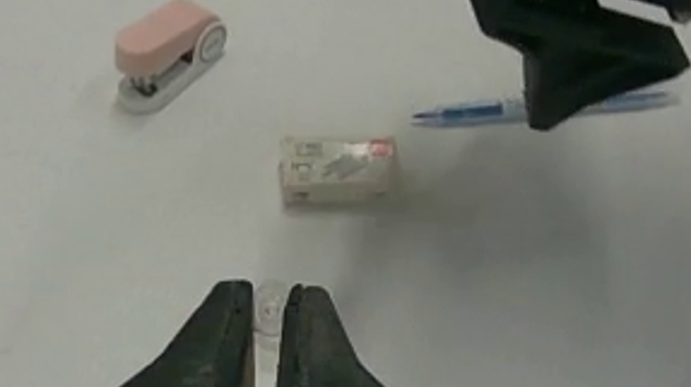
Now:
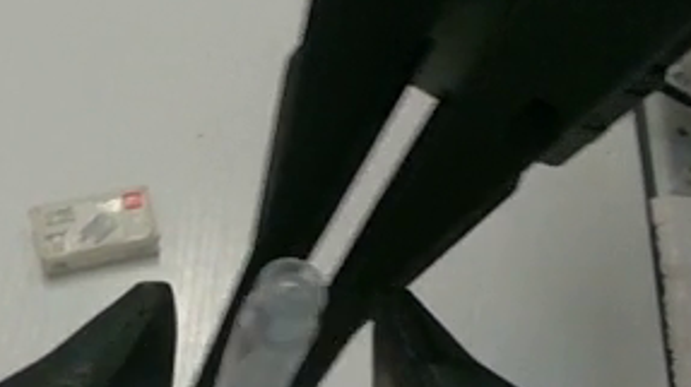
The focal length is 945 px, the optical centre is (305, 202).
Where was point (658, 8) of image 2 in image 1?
moved
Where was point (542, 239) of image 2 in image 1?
out of view
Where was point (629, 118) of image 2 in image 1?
out of view
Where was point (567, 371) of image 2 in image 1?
out of view
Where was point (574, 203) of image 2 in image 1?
out of view
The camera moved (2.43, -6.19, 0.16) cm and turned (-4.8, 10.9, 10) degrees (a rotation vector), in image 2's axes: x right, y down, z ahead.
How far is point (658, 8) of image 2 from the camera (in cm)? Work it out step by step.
In image 1: it moved, so can't triangulate
Depth ≈ 11.7 cm
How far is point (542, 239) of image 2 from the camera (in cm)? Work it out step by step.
In image 1: out of view, so can't triangulate
Depth ≈ 47.9 cm
